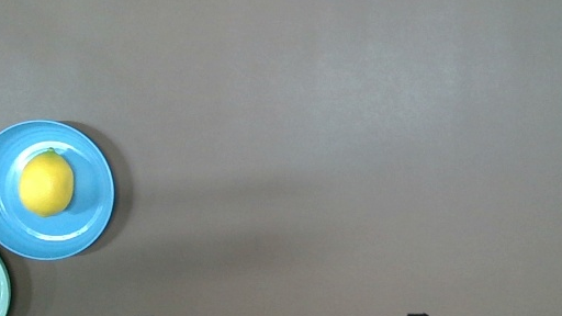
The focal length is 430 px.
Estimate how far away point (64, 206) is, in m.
0.579
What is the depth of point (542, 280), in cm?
62.0
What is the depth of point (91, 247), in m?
0.619
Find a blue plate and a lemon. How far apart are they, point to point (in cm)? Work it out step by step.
Blue plate: at (89, 211), depth ≈ 60.5 cm
Lemon: at (45, 183), depth ≈ 55.0 cm
Offset across the image ≈ 5.1 cm
Depth offset = 60.5 - 55.0 = 5.5 cm
Total distance = √(offset across the image² + depth offset²) = √(5.1² + 5.5²) = 7.5 cm
